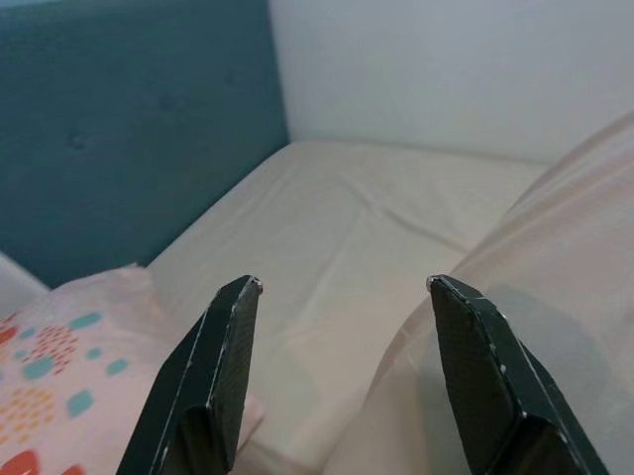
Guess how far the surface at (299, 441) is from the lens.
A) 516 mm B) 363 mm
A)
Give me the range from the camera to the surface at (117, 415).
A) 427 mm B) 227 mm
A)
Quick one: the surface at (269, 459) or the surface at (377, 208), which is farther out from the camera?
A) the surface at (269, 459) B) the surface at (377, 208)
B)
